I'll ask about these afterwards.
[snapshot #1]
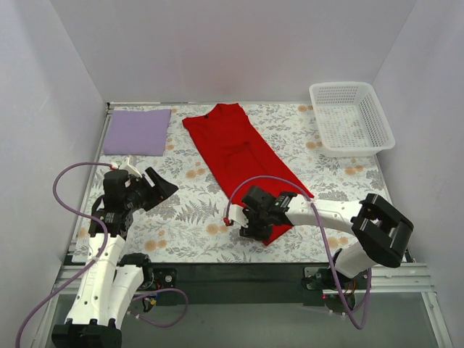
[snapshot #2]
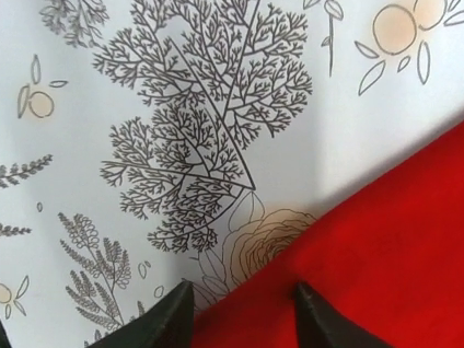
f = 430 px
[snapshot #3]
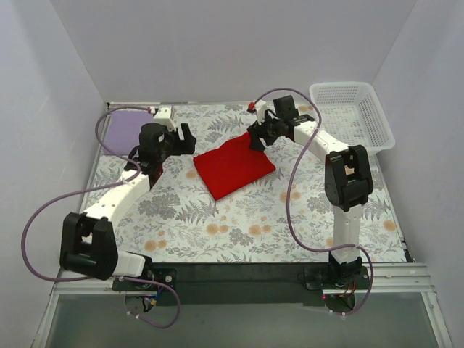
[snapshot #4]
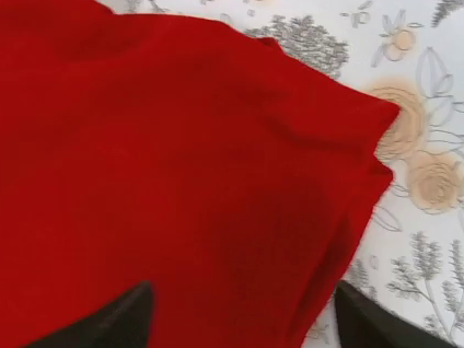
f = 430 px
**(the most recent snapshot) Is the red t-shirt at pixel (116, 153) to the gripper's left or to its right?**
To bring the tool in line with the red t-shirt at pixel (116, 153), nudge it left.

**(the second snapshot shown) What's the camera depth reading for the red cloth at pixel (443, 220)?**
The photo places the red cloth at pixel (443, 220) at a depth of 138 mm.

